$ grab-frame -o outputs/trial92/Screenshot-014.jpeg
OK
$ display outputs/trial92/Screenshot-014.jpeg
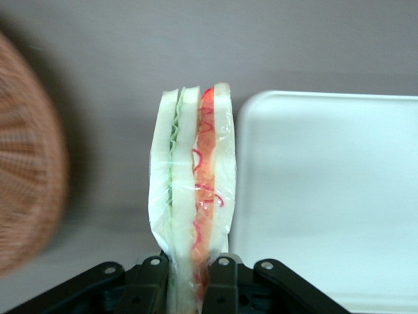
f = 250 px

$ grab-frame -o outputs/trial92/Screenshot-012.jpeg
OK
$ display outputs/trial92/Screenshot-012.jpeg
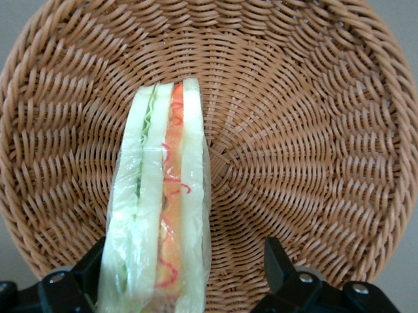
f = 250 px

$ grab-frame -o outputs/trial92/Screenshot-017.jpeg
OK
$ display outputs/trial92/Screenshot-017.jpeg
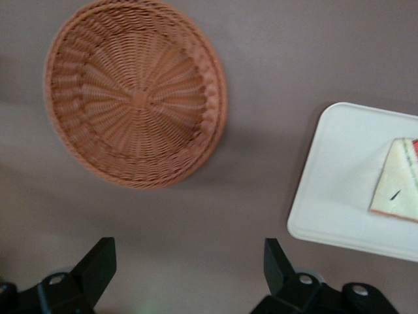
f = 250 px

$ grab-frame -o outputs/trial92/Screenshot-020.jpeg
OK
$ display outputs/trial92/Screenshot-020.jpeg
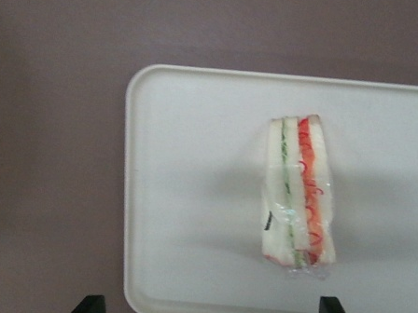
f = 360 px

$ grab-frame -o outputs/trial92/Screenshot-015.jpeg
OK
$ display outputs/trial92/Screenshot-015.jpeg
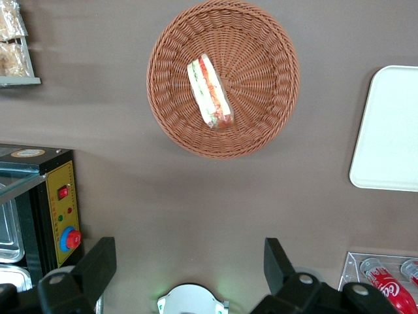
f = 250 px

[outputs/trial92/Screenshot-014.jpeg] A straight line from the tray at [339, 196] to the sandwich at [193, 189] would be 21.7 centimetres long.
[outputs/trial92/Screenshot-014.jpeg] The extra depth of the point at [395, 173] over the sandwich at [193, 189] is 14.1 centimetres.
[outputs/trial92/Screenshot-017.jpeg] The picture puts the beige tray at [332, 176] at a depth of 45.8 centimetres.
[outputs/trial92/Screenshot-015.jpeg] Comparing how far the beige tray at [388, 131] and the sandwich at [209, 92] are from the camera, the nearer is the sandwich.
